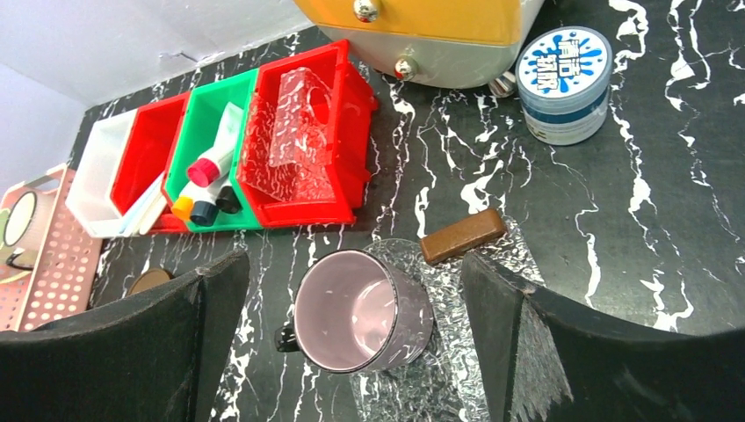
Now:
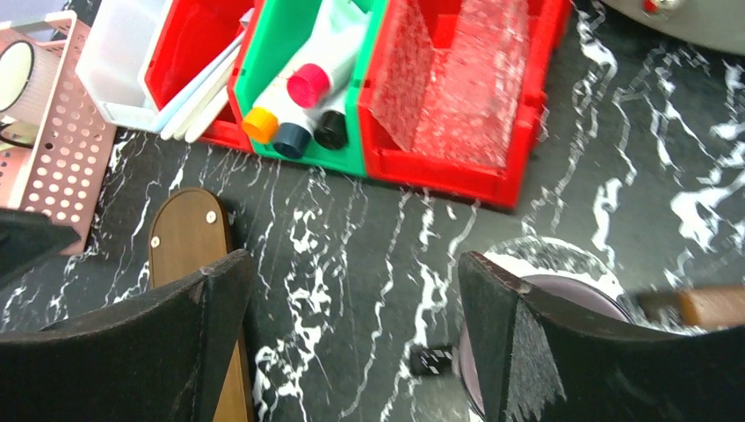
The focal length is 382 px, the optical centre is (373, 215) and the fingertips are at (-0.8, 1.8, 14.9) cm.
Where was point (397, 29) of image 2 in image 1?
[254, 123]
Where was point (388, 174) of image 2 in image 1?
[273, 221]
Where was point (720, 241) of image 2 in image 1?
[492, 210]
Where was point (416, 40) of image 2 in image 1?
[272, 127]
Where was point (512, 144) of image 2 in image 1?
[330, 178]
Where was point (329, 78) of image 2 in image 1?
[216, 164]
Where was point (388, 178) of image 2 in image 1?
[274, 224]
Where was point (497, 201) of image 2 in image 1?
[341, 221]
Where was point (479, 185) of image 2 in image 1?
[328, 213]
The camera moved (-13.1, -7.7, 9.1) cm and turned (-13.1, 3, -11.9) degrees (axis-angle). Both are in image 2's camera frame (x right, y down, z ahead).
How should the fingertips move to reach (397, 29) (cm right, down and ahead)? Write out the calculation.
Same point in image 1: (254, 123)
Lens distortion: small
With the camera's turn undone = (254, 123) rotated by (13.1, -3, 11.9) degrees = (253, -7)
Disparity in x = 253 - 397 = -144 px
Pixels from centre = 253 - 373 = -120 px
Depth = (focal length * move right - pixels from centre * move ahead) / disparity = (382 * (-13.1) - (-120) * 9.1) / (-144) = (-5004.2 - (-1092)) / (-144) = -3912.2 / (-144) = 27.2 cm
Right of the camera = (x - centre x) * depth / focal length = (397 - 373) * 27.2 / 382 = 1.7 cm
Down from the camera = (y - centre y) * depth / focal length = (29 - 215) * 27.2 / 382 = -13.2 cm
From the fingertips = (right, down, depth) - fingertips = (1.7, -13.2, 27.2) - (-0.8, 1.8, 14.9) = (2.5, -15.0, 12.3) cm
Would closing now pinch that exact spot? no
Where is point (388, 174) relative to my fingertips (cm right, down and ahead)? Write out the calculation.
Same point in image 1: (273, 221)
Lens distortion: small
With the camera's turn undone = (273, 221) rotated by (13.1, -3, 11.9) degrees = (258, 108)
Disparity in x = 258 - 388 = -130 px
Pixels from centre = 258 - 373 = -115 px
Depth = (focal length * move right - pixels from centre * move ahead) / disparity = (382 * (-13.1) - (-115) * 9.1) / (-130) = (-5004.2 - (-1046.5)) / (-130) = -3957.7 / (-130) = 30.4 cm
Right of the camera = (x - centre x) * depth / focal length = (388 - 373) * 30.4 / 382 = 1.2 cm
Down from the camera = (y - centre y) * depth / focal length = (174 - 215) * 30.4 / 382 = -3.3 cm
From the fingertips = (right, down, depth) - fingertips = (1.2, -3.3, 30.4) - (-0.8, 1.8, 14.9) = (2.0, -5.1, 15.5) cm
Would closing now pinch that exact spot? no
